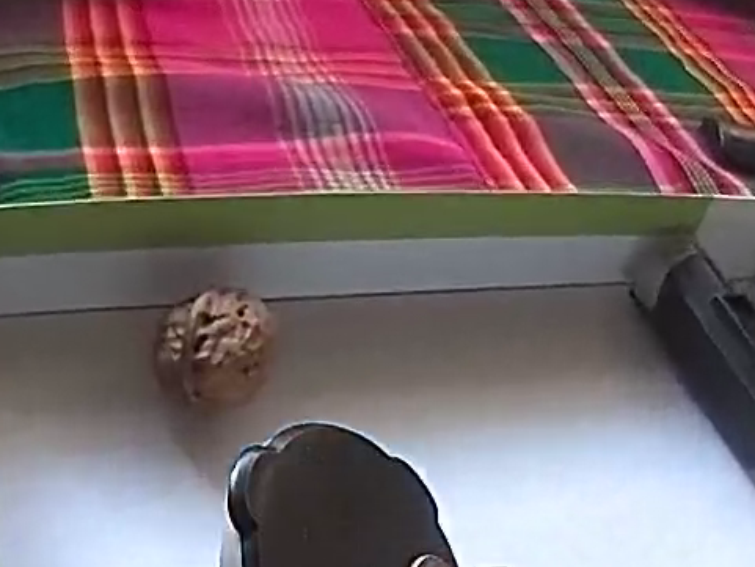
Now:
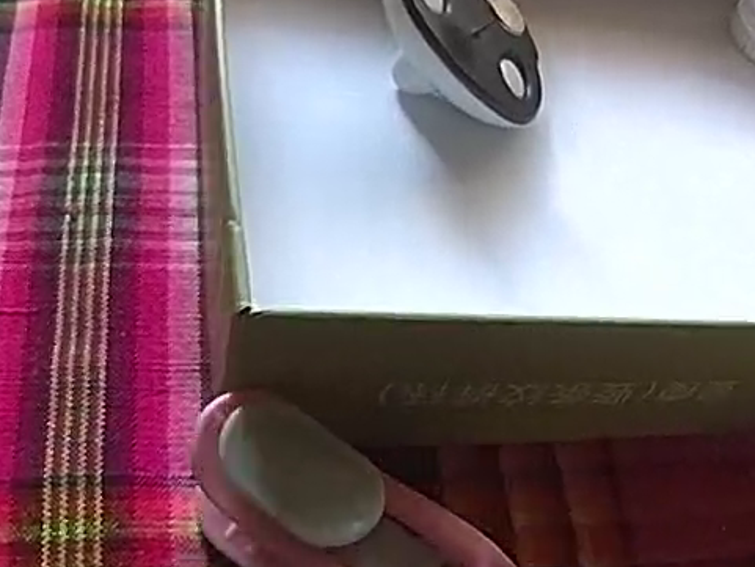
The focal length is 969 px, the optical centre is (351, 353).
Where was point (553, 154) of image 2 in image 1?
hidden
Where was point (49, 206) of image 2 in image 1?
out of view
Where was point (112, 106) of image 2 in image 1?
out of view
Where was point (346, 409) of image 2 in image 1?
out of view
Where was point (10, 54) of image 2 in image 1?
out of view
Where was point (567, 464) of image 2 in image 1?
out of view
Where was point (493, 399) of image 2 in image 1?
out of view
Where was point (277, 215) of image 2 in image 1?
out of view
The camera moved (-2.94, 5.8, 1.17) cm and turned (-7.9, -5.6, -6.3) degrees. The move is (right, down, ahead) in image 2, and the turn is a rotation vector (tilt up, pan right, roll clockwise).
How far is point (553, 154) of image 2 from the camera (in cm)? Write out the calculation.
Same point in image 1: hidden, so can't triangulate
Depth by eye ≈ 19.4 cm
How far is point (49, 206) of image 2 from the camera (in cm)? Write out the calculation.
Same point in image 1: out of view, so can't triangulate
Depth by eye ≈ 16.5 cm
